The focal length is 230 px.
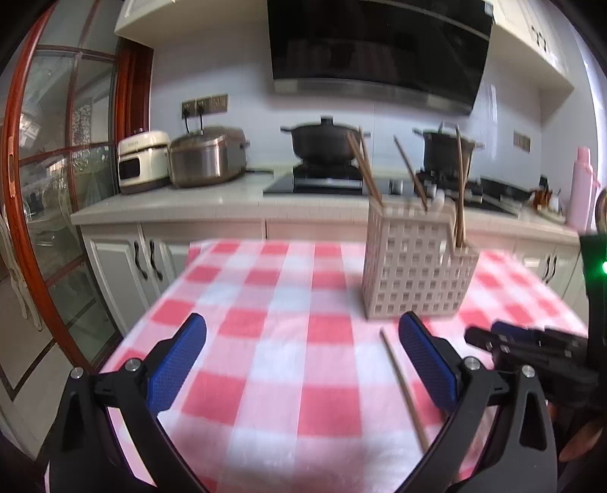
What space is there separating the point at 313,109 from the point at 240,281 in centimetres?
87.5

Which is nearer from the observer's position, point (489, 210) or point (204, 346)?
point (204, 346)

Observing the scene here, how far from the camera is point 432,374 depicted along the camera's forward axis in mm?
73

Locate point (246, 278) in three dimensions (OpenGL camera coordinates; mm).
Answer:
(-97, -49, -398)

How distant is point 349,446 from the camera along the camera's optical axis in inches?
5.64

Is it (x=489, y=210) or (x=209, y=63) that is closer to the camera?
(x=489, y=210)

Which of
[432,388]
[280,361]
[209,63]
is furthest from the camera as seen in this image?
[209,63]

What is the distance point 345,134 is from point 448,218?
51.9 centimetres

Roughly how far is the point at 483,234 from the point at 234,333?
2.034ft

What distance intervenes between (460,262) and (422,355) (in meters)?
0.218

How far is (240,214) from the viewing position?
0.509 meters

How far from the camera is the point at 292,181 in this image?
72.2cm

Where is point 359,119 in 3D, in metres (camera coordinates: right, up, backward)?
(0.255, 0.588, -0.918)

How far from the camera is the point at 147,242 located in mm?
587

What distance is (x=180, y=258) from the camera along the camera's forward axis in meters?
0.598

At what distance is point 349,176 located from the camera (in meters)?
0.689

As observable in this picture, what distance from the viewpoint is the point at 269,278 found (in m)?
0.398
